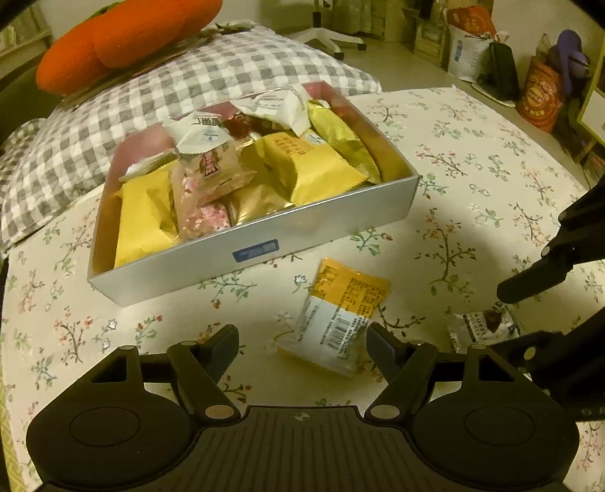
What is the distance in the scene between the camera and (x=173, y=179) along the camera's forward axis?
21.1 centimetres

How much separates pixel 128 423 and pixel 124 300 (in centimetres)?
17.0

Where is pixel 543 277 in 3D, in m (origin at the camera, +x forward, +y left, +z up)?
(0.114, -0.134, -0.009)

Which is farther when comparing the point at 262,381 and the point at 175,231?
the point at 175,231

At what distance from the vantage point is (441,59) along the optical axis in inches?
49.18

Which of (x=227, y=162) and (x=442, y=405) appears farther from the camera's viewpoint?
(x=227, y=162)

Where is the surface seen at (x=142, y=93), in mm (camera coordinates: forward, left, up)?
(268, 203, 211)

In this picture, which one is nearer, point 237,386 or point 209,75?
point 237,386

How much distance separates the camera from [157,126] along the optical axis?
0.875ft

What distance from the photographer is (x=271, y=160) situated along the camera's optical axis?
215 millimetres

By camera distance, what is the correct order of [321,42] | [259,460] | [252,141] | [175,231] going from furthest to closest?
1. [321,42]
2. [252,141]
3. [175,231]
4. [259,460]

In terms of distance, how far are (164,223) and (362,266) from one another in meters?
0.149

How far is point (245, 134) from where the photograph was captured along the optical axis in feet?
0.856

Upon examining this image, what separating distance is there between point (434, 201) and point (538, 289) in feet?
0.438

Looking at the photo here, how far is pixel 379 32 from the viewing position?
1.566 m

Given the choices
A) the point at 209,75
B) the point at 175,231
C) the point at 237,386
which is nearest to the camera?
the point at 237,386

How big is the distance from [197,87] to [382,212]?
268 mm

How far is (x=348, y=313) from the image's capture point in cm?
17.4

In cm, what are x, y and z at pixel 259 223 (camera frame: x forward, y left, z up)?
(17.2, 2.7, 2.3)

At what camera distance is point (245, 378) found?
166 millimetres

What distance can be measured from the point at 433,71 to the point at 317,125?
1.611 metres

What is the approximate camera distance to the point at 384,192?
0.607ft

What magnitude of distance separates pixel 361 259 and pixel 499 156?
0.836 ft
